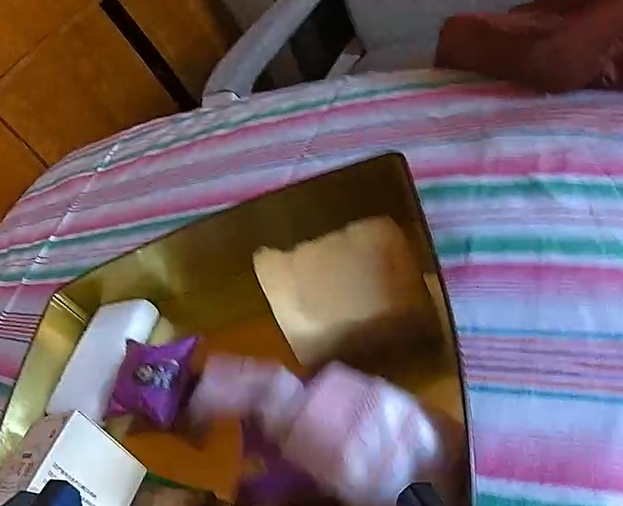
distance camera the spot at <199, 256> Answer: ~31.8 centimeters.
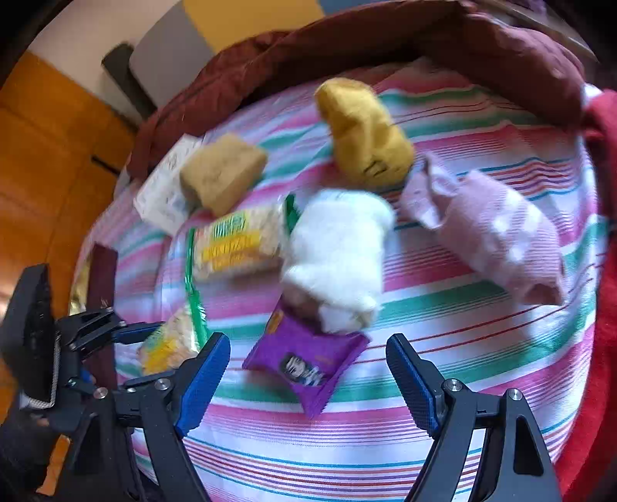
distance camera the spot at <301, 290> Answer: ~11.3 centimeters.
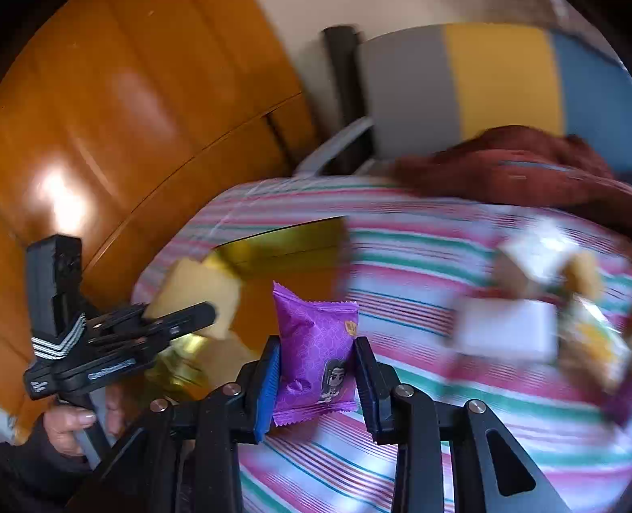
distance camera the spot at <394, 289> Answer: ~27.9 centimeters.
